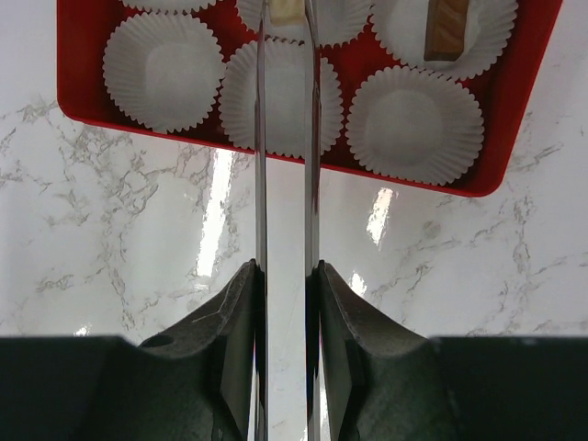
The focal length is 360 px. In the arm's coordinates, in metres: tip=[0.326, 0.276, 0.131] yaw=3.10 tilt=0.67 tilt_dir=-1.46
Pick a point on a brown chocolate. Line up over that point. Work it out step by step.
Brown chocolate: at (447, 14)
Going straight down, the gripper lands at: (308, 217)
Offset right in the picture ≈ 0.083 m
Offset up in the picture ≈ 0.127 m
Picture right, in the arm's axes = (cos(yaw), sin(yaw)) = (cos(3.10), sin(3.10)) = (-0.999, 0.042)
Picture up, in the arm's axes = (-sin(yaw), cos(yaw)) = (-0.042, -0.999)
Move = offset right * picture right + offset up * picture up = 0.083 * (-0.999, 0.042) + 0.127 * (-0.042, -0.999) = (-0.088, -0.123) m
New position = tip + move = (0.326, 0.276) + (-0.088, -0.123) = (0.238, 0.153) m
Distance to move = sqrt((-0.088)^2 + (-0.123)^2) = 0.151 m
Lined up already (within 0.02 m)? 0.151 >= 0.02, so no
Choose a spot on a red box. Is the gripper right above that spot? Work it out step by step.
Red box: at (86, 22)
Going straight down, the gripper lands at: (308, 217)
Offset right in the picture ≈ -0.124 m
Offset up in the picture ≈ 0.123 m
Picture right, in the arm's axes = (cos(yaw), sin(yaw)) = (cos(3.10), sin(3.10)) = (-0.999, 0.042)
Picture up, in the arm's axes = (-sin(yaw), cos(yaw)) = (-0.042, -0.999)
Move = offset right * picture right + offset up * picture up = -0.124 * (-0.999, 0.042) + 0.123 * (-0.042, -0.999) = (0.119, -0.128) m
New position = tip + move = (0.326, 0.276) + (0.119, -0.128) = (0.445, 0.148) m
Distance to move = sqrt(0.119^2 + (-0.128)^2) = 0.175 m
Lined up (within 0.02 m)? 0.175 >= 0.02, so no
